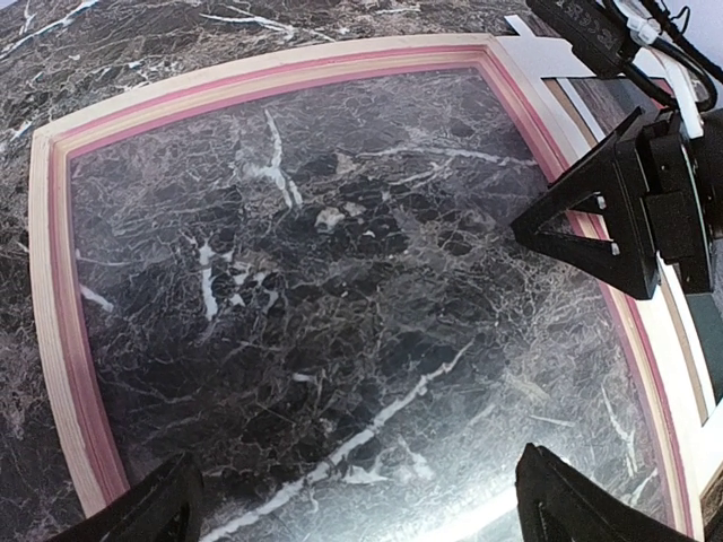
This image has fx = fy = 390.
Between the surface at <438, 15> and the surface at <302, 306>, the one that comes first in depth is the surface at <302, 306>.
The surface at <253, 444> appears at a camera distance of 6.4 inches.
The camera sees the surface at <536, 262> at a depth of 8.4 inches.
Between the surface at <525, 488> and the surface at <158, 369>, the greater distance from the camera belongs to the surface at <158, 369>.
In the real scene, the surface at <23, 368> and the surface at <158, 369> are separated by 3.4 inches, point to point.
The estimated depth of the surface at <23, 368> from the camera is 6.0 inches.
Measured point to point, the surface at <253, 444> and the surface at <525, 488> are 4.8 inches apart.
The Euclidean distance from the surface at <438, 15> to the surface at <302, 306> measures 10.7 inches.
